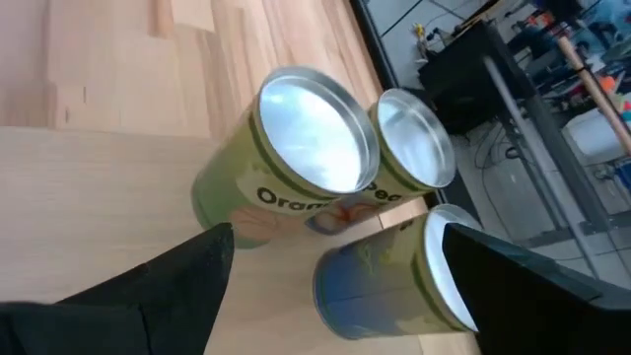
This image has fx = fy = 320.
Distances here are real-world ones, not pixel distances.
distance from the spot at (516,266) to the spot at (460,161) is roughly 100 in
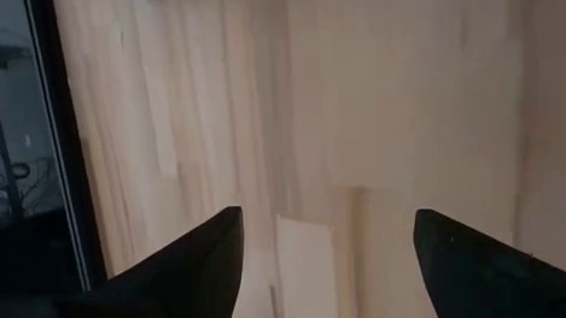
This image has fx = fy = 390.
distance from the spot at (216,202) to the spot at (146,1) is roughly 6 in
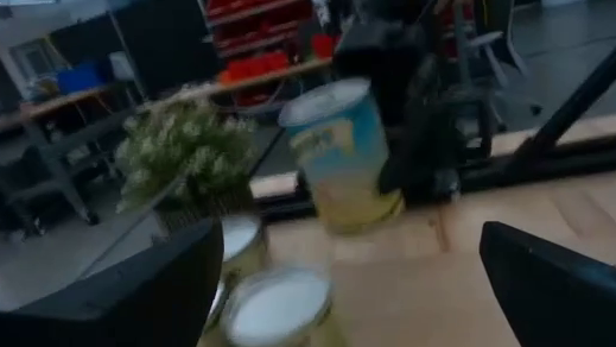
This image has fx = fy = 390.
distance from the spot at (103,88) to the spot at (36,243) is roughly 58 in
